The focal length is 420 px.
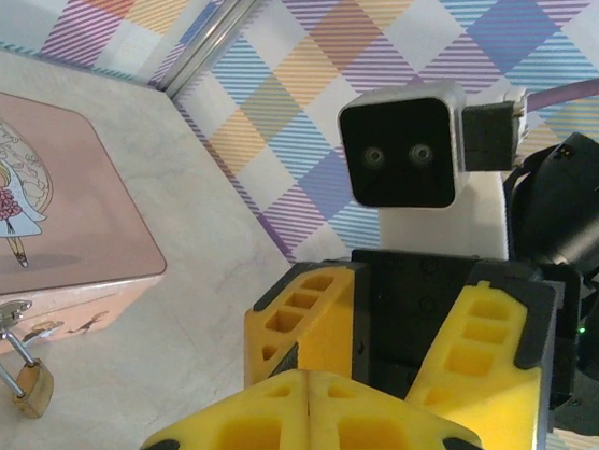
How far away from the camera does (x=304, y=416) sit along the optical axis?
0.07m

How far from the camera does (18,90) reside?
47.5 cm

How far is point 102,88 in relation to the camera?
61.0cm

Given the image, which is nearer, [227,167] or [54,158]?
[54,158]

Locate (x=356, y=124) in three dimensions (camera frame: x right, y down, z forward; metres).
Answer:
(0.021, -0.038, 0.159)

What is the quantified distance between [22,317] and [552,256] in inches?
11.62

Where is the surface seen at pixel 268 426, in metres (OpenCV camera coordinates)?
(-0.005, 0.034, 0.069)

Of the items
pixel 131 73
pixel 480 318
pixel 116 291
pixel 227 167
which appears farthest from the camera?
pixel 227 167

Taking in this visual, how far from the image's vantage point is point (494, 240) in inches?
6.28

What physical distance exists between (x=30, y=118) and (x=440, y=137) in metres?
0.32

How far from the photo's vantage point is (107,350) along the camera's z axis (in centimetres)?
35.1

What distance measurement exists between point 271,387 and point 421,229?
0.364ft

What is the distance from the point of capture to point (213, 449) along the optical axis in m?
0.06

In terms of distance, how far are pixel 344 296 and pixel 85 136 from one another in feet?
1.04

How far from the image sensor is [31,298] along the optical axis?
24.1 centimetres

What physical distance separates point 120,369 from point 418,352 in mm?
278

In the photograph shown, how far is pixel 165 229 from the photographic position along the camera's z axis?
1.685ft

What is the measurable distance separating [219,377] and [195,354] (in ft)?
0.11

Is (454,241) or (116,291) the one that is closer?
(454,241)

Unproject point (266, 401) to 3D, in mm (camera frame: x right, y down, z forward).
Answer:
(-6, 31, 74)

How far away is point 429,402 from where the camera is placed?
0.09m

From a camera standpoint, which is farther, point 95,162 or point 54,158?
point 95,162

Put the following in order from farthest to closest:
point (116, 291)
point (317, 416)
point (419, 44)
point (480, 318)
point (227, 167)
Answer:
point (227, 167)
point (419, 44)
point (116, 291)
point (480, 318)
point (317, 416)
